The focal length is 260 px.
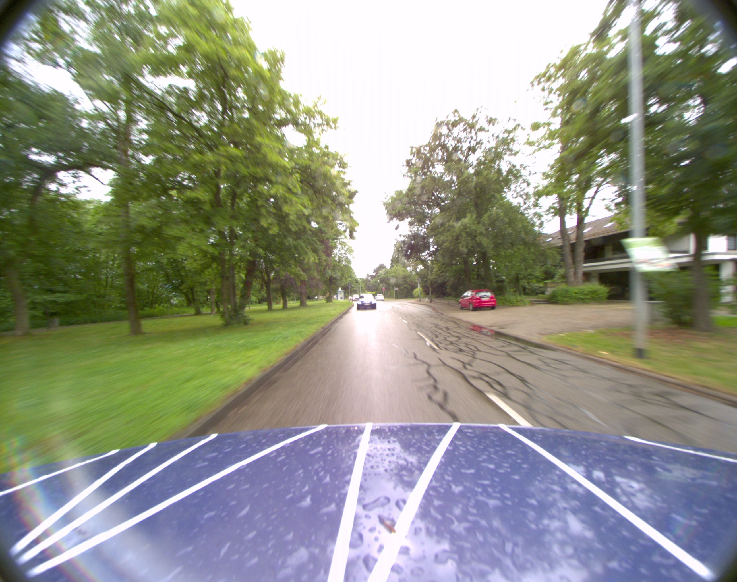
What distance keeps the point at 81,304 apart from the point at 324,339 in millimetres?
27627

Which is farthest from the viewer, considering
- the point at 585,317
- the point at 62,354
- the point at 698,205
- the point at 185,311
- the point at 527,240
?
the point at 185,311

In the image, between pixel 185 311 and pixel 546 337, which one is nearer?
pixel 546 337

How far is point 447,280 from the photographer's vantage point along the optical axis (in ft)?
107

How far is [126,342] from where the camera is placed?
458 inches

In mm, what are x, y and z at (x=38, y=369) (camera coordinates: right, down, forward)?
(-8638, 1968, 6750)

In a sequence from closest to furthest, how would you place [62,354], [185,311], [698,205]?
[698,205] < [62,354] < [185,311]

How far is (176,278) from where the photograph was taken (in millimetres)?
24677

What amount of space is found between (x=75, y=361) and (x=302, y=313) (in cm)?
1351

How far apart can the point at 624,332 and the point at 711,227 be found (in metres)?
3.65

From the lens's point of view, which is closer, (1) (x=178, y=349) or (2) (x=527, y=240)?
(1) (x=178, y=349)

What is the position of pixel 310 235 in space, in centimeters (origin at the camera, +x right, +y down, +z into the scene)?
(-267, -262, 1167)

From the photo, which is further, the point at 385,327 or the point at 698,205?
the point at 385,327

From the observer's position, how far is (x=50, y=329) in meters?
16.0

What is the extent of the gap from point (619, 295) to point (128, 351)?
2968 cm

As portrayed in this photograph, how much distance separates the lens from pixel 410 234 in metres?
28.4

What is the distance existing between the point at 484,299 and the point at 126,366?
713 inches

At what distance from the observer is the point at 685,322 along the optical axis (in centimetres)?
772

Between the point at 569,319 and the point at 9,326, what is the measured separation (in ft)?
109

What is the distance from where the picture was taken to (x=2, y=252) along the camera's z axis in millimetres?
12068

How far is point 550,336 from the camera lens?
9.22 metres

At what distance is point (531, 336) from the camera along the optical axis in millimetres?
9237

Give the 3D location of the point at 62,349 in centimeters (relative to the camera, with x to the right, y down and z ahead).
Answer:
(-1226, 222, 1032)
